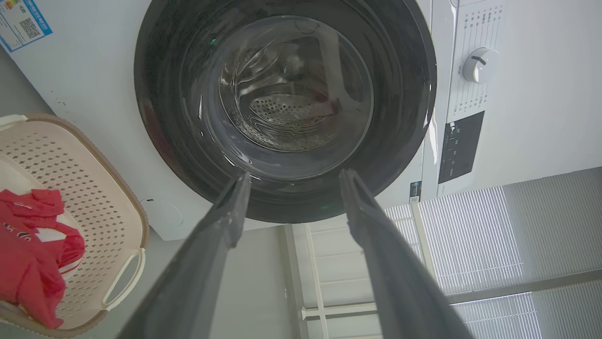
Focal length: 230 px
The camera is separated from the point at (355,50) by 372 mm.
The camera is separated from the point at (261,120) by 500 mm.
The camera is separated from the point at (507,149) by 508 mm.
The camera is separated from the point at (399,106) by 386 mm.
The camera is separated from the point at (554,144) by 508 mm.
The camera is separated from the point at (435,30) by 356 mm.
